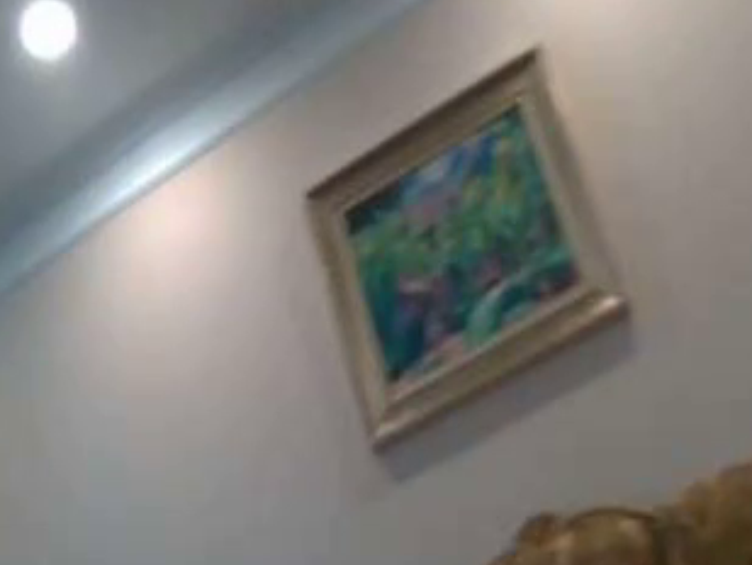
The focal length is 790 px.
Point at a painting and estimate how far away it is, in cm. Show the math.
Position in the image: (466, 247)
Edges: (337, 316), (581, 180)
Apparent span = sqrt((581 - 337)^2 + (316 - 180)^2) = 279 px
True span: about 76.8 cm
Distance = focal length * true span / apparent span = 790 * 76.8 / 279 = 217.5 cm
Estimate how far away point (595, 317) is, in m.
2.18
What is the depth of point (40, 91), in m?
2.43
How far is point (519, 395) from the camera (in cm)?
223.6
